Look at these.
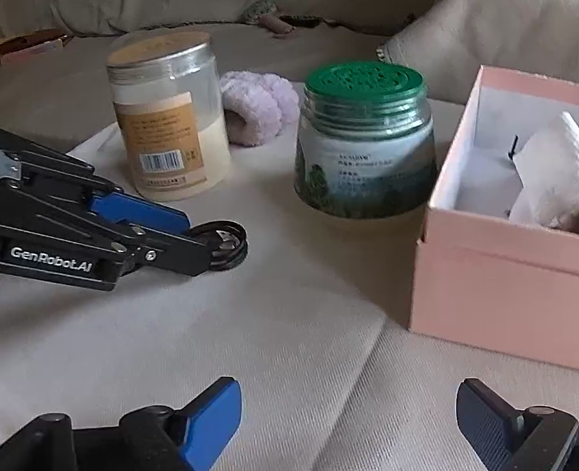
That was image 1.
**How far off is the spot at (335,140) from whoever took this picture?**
Approximately 23.4cm.

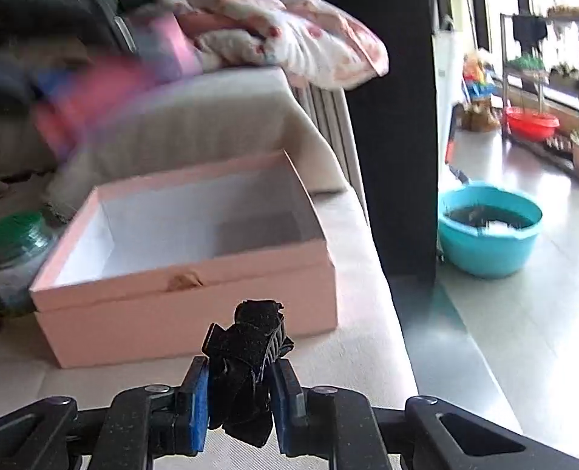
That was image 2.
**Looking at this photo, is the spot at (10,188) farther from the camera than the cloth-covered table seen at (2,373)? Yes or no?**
Yes

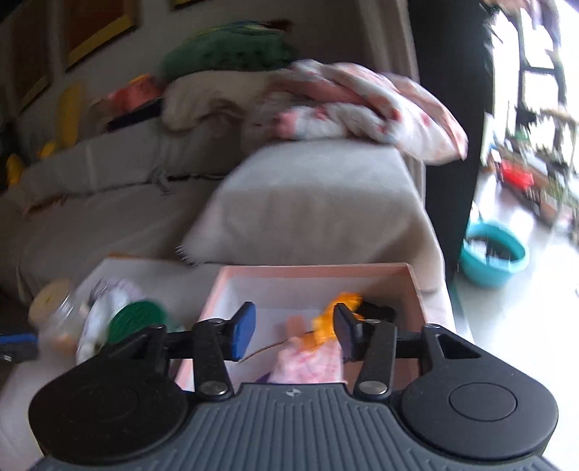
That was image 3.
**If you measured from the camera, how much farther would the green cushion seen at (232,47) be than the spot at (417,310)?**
That's about 48.5cm.

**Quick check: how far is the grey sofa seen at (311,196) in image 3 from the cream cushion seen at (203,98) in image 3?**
Just about 71.7cm.

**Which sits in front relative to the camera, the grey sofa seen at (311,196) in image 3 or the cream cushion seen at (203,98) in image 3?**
Pretty sure it's the grey sofa.

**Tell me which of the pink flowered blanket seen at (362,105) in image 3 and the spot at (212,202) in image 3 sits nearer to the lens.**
The spot at (212,202) in image 3 is closest.

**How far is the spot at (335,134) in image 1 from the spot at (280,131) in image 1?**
Roughly 15.6cm in a straight line.

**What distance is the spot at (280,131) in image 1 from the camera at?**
It's roughly 38.3cm from the lens.

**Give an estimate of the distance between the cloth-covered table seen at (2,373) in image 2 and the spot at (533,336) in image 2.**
113.8cm

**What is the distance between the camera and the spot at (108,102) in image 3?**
Around 101.9cm.

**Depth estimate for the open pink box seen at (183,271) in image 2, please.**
That's 25.2cm.

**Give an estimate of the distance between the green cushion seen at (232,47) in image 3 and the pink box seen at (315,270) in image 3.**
Close to 82.1cm.

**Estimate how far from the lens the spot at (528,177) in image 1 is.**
It's 23.7cm away.

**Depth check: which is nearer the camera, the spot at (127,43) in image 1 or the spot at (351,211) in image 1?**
It looks like the spot at (351,211) in image 1 is nearer.

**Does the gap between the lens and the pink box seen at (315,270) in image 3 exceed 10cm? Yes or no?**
Yes

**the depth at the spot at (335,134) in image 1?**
23.3cm, roughly.

